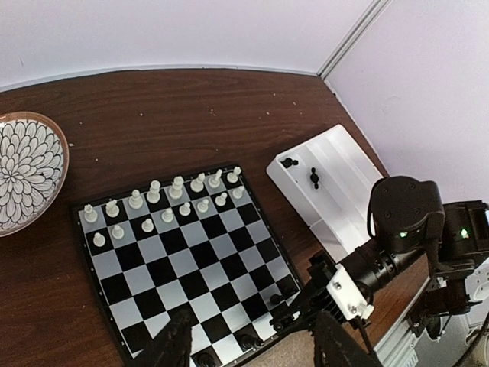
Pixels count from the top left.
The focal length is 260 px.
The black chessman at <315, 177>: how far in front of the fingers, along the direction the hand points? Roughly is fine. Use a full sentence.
The fingertips would come level with the black chessman at <315, 177> after a forward move of 413 mm.
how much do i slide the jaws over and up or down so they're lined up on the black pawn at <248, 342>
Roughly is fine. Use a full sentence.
The sideways and vertical offset from the gripper's axis to the black pawn at <248, 342> is 6 mm to the left and 216 mm down.
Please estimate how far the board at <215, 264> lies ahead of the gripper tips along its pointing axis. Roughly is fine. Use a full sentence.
The board at <215, 264> lies ahead of the gripper tips, along the gripper axis, by 203 mm.
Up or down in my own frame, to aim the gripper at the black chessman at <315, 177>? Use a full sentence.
To aim directly at the black chessman at <315, 177>, the end effector must shift, in its own frame, down.
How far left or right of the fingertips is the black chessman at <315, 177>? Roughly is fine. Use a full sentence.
Laterally, the black chessman at <315, 177> lies away from the gripper tips by 123 mm to the right.
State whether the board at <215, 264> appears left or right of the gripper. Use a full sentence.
Compared with the jaws, the board at <215, 264> is off to the left.
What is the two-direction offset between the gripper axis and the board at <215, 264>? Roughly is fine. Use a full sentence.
The sideways and vertical offset from the gripper's axis to the board at <215, 264> is 52 mm to the left and 143 mm down.
